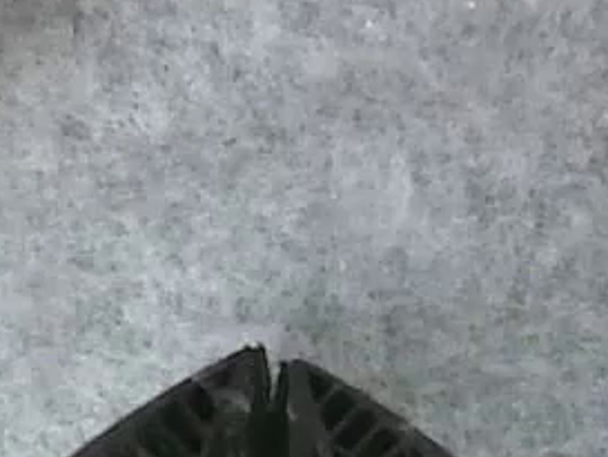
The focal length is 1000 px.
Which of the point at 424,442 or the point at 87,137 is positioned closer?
the point at 424,442

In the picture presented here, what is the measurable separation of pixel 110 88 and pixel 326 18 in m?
0.032

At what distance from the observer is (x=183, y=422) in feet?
0.377

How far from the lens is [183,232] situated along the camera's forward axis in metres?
0.139

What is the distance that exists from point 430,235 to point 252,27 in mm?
39

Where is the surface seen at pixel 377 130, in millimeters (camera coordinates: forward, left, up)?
(140, -10, 14)

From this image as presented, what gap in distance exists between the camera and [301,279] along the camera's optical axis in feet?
0.453

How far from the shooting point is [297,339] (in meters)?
0.137

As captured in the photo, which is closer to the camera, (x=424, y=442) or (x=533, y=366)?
(x=424, y=442)

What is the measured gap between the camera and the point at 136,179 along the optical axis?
0.459 feet

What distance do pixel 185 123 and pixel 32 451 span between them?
0.049m

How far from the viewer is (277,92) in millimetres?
141

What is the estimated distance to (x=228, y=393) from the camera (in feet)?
0.386

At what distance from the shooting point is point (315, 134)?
0.140 meters

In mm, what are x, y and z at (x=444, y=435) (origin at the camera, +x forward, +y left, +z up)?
(136, -19, -28)

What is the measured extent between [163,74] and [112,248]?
0.083ft

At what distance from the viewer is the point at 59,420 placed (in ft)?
0.449

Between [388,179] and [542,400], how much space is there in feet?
0.121

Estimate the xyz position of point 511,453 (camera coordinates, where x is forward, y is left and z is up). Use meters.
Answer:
(0.136, -0.028, -0.031)

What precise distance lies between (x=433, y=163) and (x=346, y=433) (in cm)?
4.3
